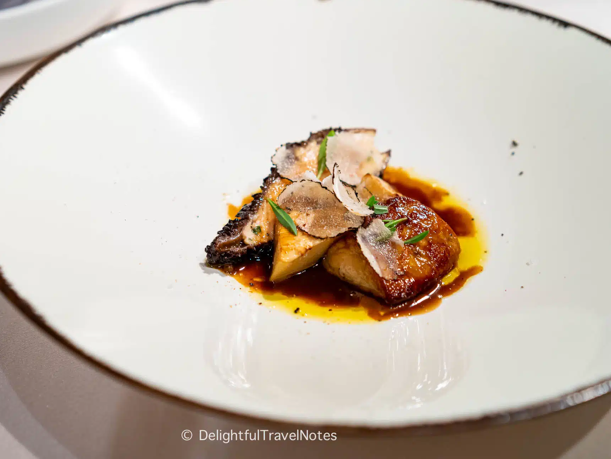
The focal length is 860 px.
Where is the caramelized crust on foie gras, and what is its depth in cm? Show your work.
Location: (406, 257)
Edge pixels: (331, 274), (456, 235)
Span in pixels = √((456 - 331)² + (274 - 235)²) = 131 px
Physical span ≈ 4.7 cm
Distance = focal length × physical span / span in pixels = 860 × 4.7 / 131 = 30.9 cm
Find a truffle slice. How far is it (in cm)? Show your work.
Location: (317, 209)
Edge pixels: (282, 192), (355, 228)
Span in pixels = √((355 - 282)² + (228 - 192)²) = 81 px
Physical span ≈ 3.0 cm
Distance = focal length × physical span / span in pixels = 860 × 3.0 / 81 = 31.9 cm
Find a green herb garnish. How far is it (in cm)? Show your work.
Location: (323, 155)
Edge pixels: (317, 177), (329, 130)
Span in pixels = √((329 - 317)² + (177 - 130)²) = 49 px
Physical span ≈ 1.9 cm
Distance = focal length × physical span / span in pixels = 860 × 1.9 / 49 = 33.3 cm
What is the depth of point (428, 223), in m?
0.321
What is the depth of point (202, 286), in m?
0.305
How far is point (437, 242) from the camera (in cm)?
31.7
